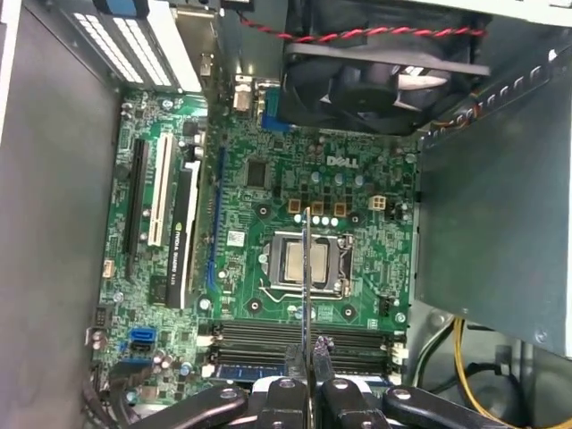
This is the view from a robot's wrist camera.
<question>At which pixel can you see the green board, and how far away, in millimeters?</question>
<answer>x=357, y=179, 283 mm</answer>
